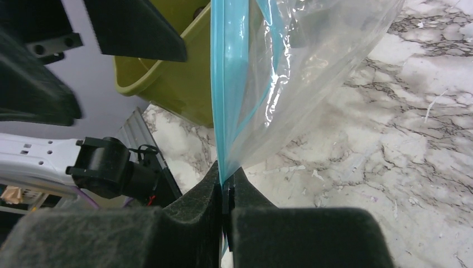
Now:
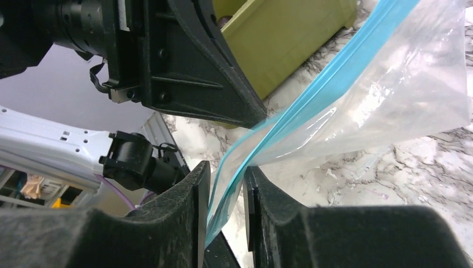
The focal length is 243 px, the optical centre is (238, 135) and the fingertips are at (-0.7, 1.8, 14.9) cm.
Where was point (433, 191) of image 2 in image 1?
[423, 192]
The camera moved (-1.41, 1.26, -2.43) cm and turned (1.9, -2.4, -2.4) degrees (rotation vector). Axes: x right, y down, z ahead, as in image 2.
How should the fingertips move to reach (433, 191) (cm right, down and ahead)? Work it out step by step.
In image 1: (423, 192)
Lens distortion: small
Without the rotation = (423, 192) rotated by (-1.9, 2.4, 2.4) degrees = (439, 211)
Shift in y = 211 − 191 = 20 px
Pixels from centre = 211 − 135 = 76 px
Depth = (focal length × move down − pixels from centre × move ahead) / shift = (243 × 1.26 − 76 × (-2.43)) / 20 = (306.18 − (-184.68)) / 20 = 490.86 / 20 = 24.5 cm
Right of the camera ≈ 20.0 cm
Down from the camera ≈ 5.7 cm
From the fingertips = (right, down, depth) − fingertips = (20.0, 5.7, 24.5) − (-0.7, 1.8, 14.9) = (20.7, 3.9, 9.6) cm
Between the fingers? no
